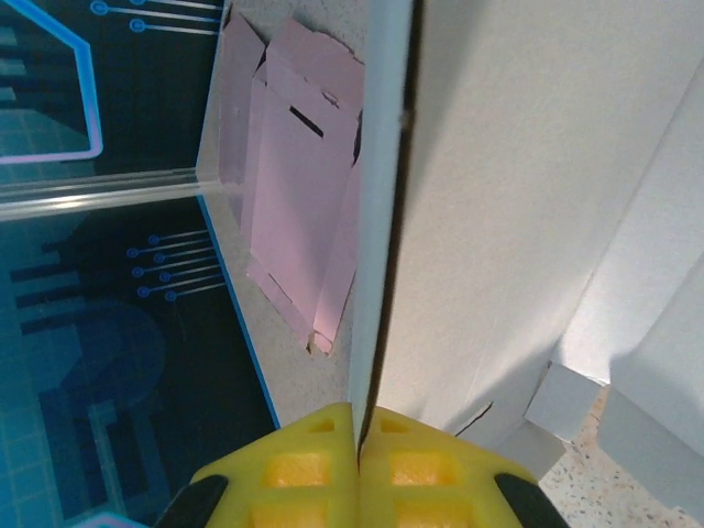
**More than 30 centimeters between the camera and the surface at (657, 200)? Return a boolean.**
False

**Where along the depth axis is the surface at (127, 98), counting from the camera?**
60.7 centimeters.

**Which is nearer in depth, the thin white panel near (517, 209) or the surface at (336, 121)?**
The thin white panel near (517, 209).

